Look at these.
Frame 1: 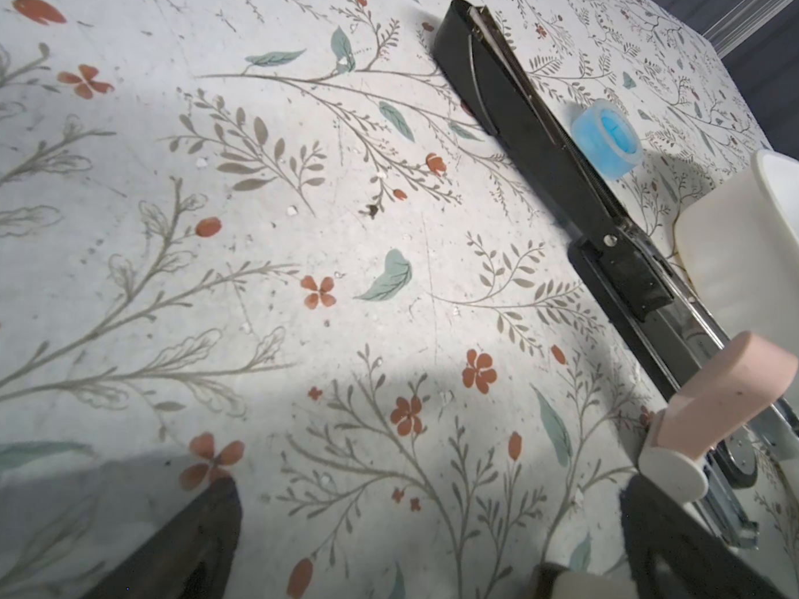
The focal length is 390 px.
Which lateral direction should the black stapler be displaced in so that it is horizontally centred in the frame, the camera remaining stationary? left
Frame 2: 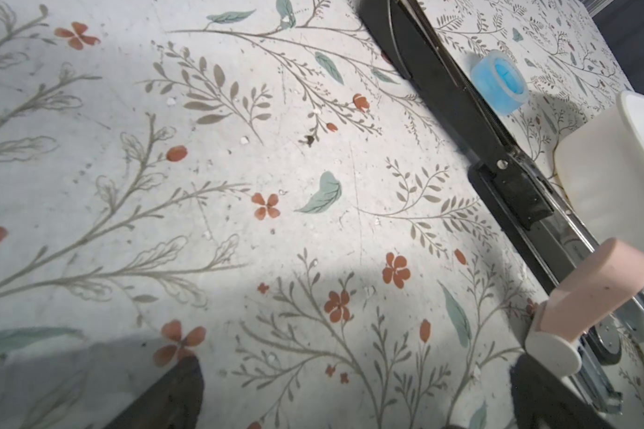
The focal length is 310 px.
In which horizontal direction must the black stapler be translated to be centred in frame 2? left
